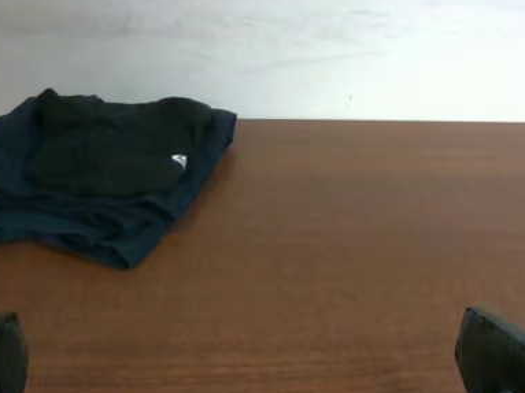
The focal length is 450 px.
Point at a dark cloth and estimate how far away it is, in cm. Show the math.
Position in the image: (111, 145)
Opposite edges: (43, 141), (191, 151)
Size in pixels = sqrt((191 - 43)^2 + (151 - 141)^2) = 148 px
Real size: about 14.7 cm
Distance from the camera = focal length * real size / size in pixels = 450 * 14.7 / 148 = 44.7 cm
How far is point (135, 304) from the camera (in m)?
0.329
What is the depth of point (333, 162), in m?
0.515
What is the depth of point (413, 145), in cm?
55.3
